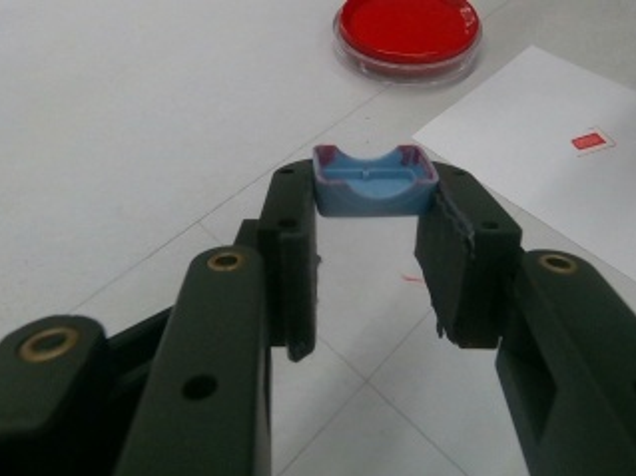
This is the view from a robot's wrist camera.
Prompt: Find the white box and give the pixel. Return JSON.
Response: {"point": null}

